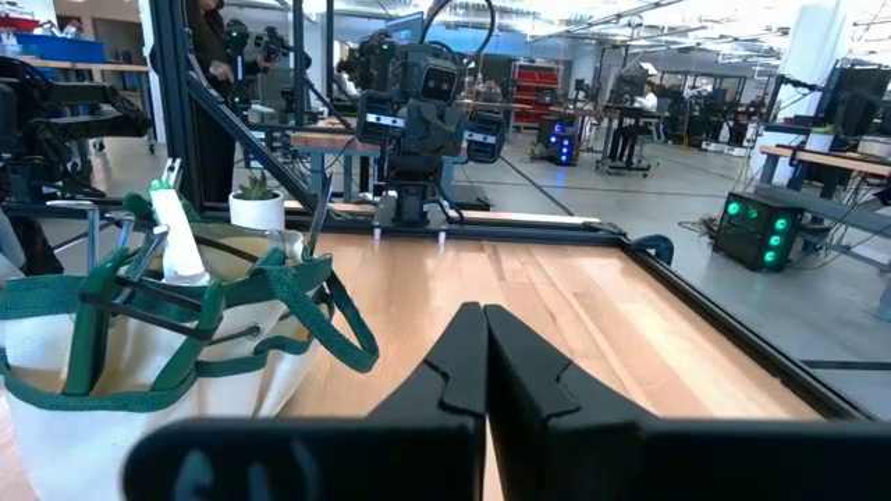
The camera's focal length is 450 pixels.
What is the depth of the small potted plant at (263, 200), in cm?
60.0
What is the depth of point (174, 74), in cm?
65.0
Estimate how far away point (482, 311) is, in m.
0.100
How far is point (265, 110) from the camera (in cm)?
218.1
